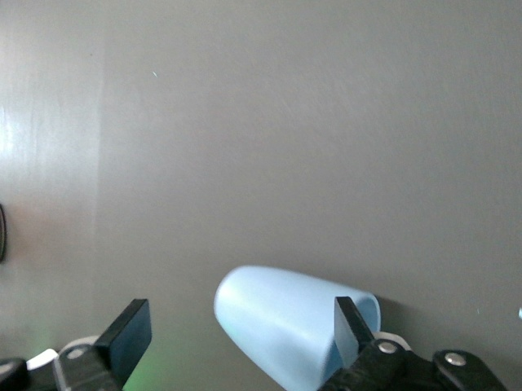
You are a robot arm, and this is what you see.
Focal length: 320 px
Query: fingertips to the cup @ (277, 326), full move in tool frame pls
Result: right: 19 millimetres, down: 14 millimetres, forward: 20 millimetres
